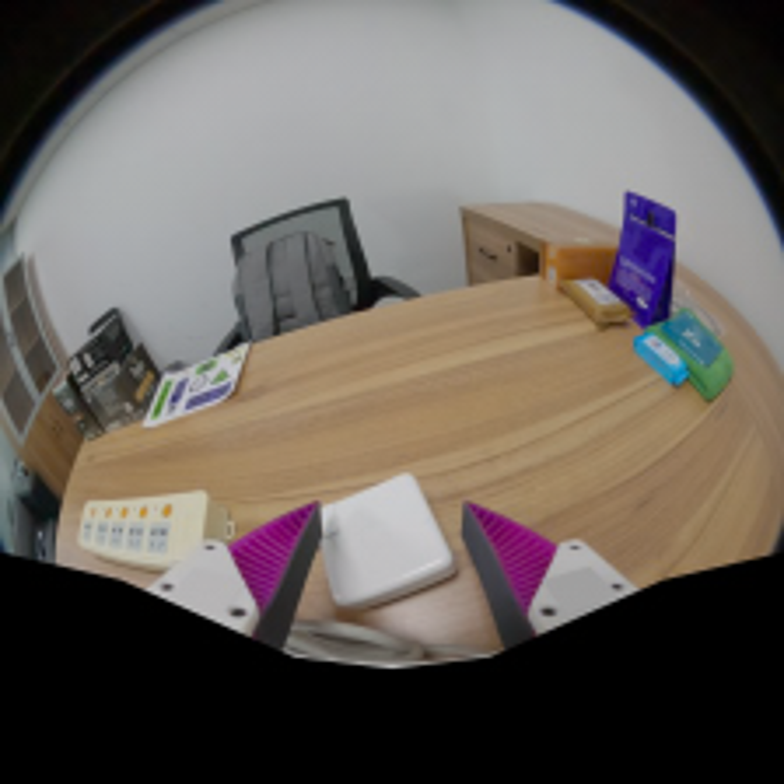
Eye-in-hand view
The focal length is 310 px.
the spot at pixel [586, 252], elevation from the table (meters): 0.066
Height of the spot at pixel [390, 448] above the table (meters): 0.000
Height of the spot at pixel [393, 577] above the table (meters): 0.029
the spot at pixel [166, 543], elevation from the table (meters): 0.033
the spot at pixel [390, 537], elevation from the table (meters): 0.028
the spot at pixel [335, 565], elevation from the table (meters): 0.025
